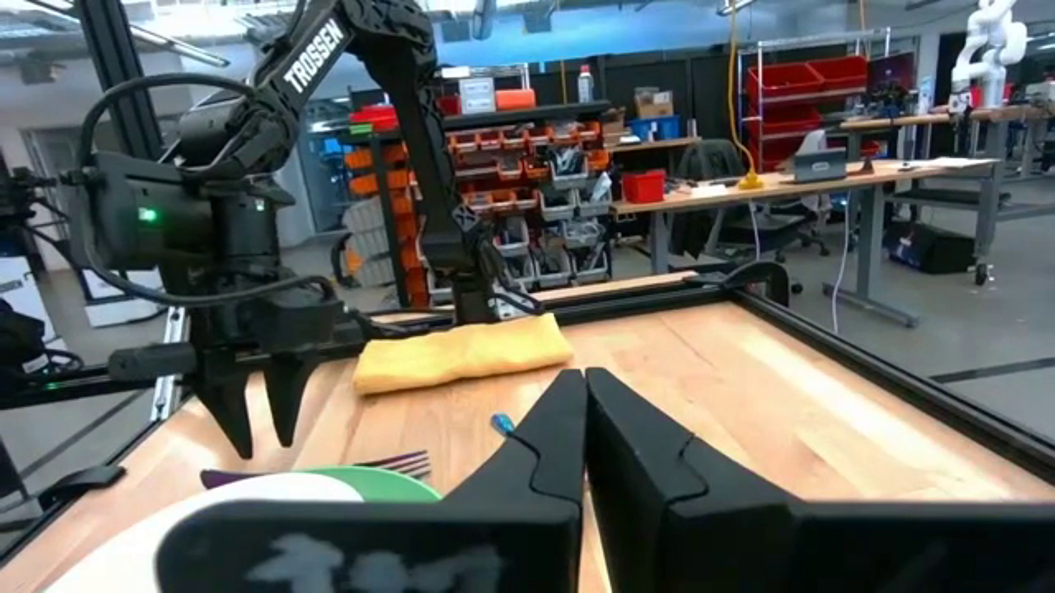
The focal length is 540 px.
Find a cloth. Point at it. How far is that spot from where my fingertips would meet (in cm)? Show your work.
Where the fingertips would meet: pixel (582, 390), depth: about 10.9 cm
Cloth: pixel (521, 345), depth: about 63.7 cm
Forward = object depth - fingertip depth = 63.7 - 10.9 = 52.8 cm
Right of the fingertips: about -2.0 cm
Down from the fingertips: about 3.6 cm
Distance = sqrt(forward^2 + right^2 + down^2) = sqrt(52.8^2 + (-2.0)^2 + 3.6^2) = 53.0 cm
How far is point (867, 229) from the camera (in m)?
2.880
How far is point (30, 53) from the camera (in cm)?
401.6
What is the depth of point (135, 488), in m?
0.465
